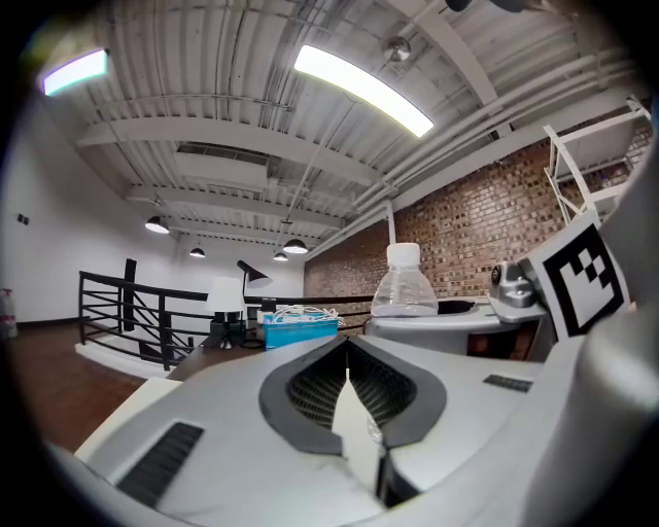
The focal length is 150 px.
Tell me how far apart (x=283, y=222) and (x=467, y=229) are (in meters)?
2.96

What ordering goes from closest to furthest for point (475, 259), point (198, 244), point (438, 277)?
point (475, 259) < point (438, 277) < point (198, 244)

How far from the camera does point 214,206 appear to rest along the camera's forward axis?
8.401 feet

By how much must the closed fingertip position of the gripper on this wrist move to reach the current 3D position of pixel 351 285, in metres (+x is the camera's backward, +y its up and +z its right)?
(-3.158, -0.476, 0.305)

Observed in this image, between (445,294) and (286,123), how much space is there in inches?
108.89

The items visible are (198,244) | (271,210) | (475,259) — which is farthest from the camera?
(198,244)

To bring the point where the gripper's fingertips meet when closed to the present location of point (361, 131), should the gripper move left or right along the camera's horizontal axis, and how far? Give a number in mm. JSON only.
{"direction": "right", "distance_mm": 294}

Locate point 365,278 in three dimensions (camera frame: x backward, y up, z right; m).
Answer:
(-2.922, -0.336, 0.536)

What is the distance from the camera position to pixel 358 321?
2782mm

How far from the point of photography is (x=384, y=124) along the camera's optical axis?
55.68 inches

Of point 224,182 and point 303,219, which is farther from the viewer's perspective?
point 303,219

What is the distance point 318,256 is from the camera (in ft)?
16.25

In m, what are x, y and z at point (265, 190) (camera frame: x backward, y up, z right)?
(-2.708, 1.359, -1.392)

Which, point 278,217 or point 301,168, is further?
point 278,217

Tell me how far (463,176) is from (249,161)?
106.90 inches

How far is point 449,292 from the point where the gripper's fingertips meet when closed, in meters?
1.96

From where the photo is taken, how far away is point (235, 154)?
159.2 centimetres

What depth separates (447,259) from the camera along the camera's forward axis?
162.6 cm

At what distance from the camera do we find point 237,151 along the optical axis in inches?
62.95

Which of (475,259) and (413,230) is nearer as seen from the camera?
(475,259)

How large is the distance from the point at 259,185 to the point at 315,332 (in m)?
2.29

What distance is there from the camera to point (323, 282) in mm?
4441

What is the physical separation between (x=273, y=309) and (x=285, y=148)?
5.955 feet

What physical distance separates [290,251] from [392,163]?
2442 millimetres

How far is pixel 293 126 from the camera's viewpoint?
1471 mm

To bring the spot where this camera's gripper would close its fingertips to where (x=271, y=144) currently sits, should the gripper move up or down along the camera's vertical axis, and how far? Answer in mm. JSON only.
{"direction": "up", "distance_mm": 1440}

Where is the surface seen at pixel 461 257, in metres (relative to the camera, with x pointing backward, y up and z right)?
(-1.472, 0.034, 1.400)
